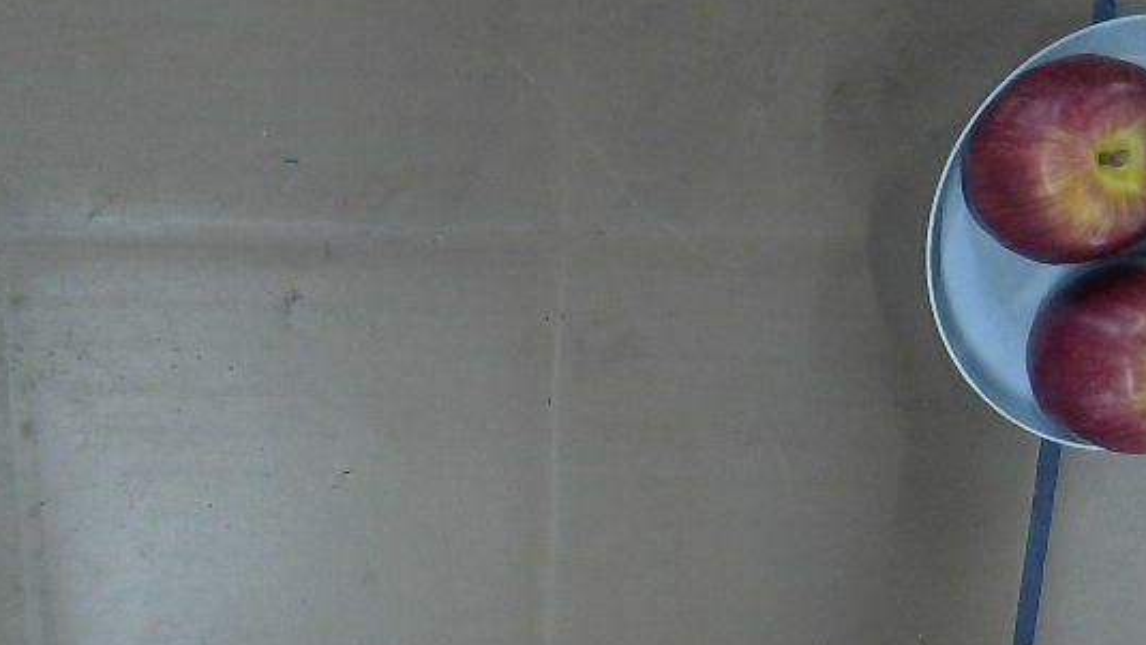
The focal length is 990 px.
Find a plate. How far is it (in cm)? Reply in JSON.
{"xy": [986, 290], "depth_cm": 43.8}
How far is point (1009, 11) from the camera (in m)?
0.424
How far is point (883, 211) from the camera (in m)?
0.441
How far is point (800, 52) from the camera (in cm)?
42.7
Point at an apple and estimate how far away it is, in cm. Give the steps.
Pixel: (1076, 153)
Endpoints: (1075, 56), (1075, 262)
Apparent size = 262 - 56 = 206 px
Physical size: about 7.7 cm
Distance = focal length * physical size / apparent size = 990 * 7.7 / 206 = 37.0 cm
